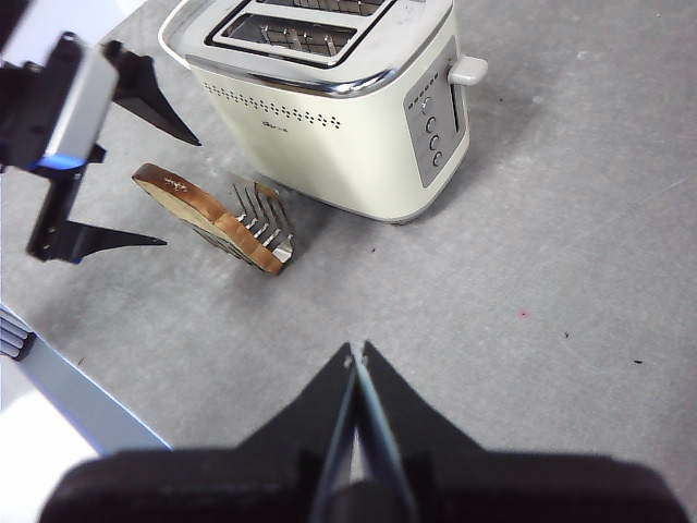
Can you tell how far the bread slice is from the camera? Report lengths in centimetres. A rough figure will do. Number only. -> 41
